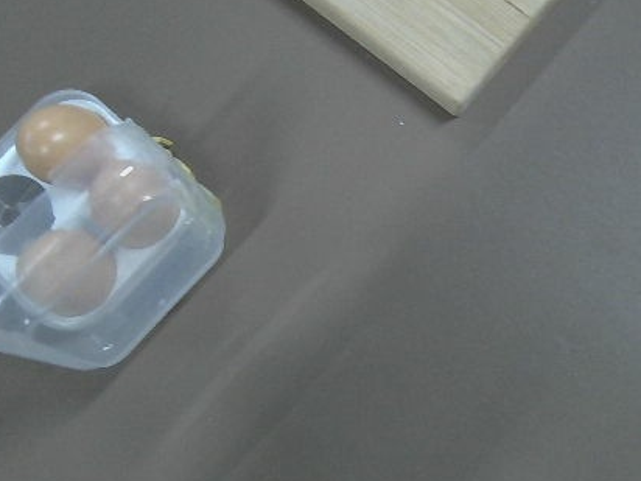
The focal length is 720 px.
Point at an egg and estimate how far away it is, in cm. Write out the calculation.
Location: (67, 274)
Edges: (34, 241), (98, 305)
Apparent size = √((98 - 34)² + (305 - 241)²) = 91 px
Real size ≈ 3.5 cm
Distance = focal length · real size / apparent size = 720 · 3.5 / 91 = 27.7 cm
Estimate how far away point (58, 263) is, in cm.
25.9
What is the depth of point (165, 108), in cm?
40.9
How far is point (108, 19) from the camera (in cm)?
41.8
